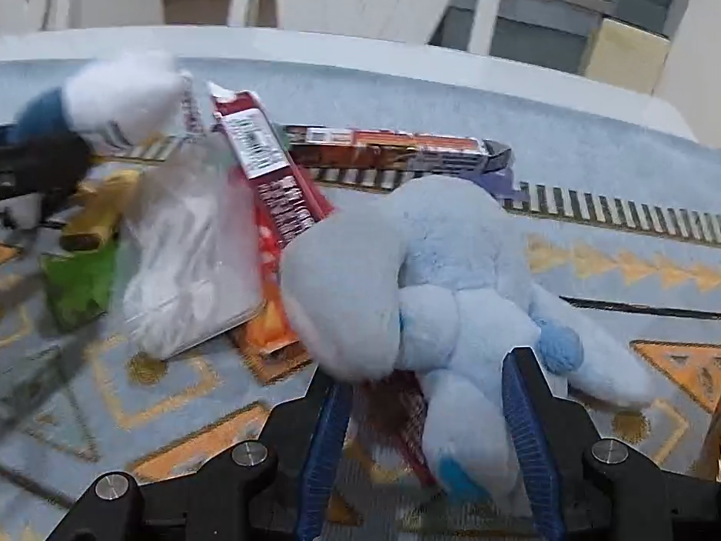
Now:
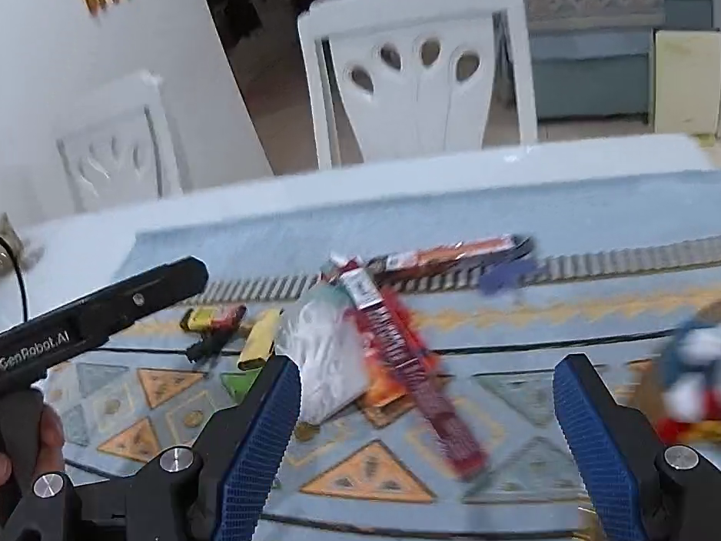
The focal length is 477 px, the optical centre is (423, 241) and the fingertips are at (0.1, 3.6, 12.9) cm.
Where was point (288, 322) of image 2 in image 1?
[148, 189]
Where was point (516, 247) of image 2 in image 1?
[489, 156]
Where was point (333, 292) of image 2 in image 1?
[216, 147]
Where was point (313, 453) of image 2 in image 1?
[155, 408]
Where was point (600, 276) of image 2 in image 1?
[590, 222]
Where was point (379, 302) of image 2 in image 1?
[282, 169]
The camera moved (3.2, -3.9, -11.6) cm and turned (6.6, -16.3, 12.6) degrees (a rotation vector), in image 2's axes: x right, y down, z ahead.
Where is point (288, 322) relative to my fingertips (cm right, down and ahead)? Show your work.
In image 1: (148, 189)
Lens distortion: too large to triangulate
Depth by eye ≈ 35.3 cm
Right of the camera ≈ -10.4 cm
Down from the camera ≈ 6.3 cm
Offset = (right, down, depth) - fingertips = (-10.4, 6.3, 35.3) - (0.1, 3.6, 12.9) = (-10.5, 2.7, 22.4) cm
Is that point where the fingertips would close? no
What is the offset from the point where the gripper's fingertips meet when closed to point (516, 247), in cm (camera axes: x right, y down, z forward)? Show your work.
In image 1: (489, 156)
Lens distortion: small
Corrected for the turn = (489, 156) rotated by (-6.6, 16.3, -12.6) degrees = (618, 179)
Disparity in x = 618 - 516 = 102 px
Pixels from centre = 618 - 423 = 195 px
Depth = (focal length * move right - pixels from centre * move ahead) / disparity = (477 * 3.2 - 195 * (-11.6)) / 102 = (1526.4 - (-2262)) / 102 = 3788.4 / 102 = 37.1 cm
Right of the camera = (x - centre x) * depth / focal length = (516 - 423) * 37.1 / 477 = 7.2 cm
Down from the camera = (y - centre y) * depth / focal length = (247 - 241) * 37.1 / 477 = 0.5 cm
Offset = (right, down, depth) - fingertips = (7.2, 0.5, 37.1) - (0.1, 3.6, 12.9) = (7.1, -3.1, 24.2) cm
Is that point where the fingertips would close? no
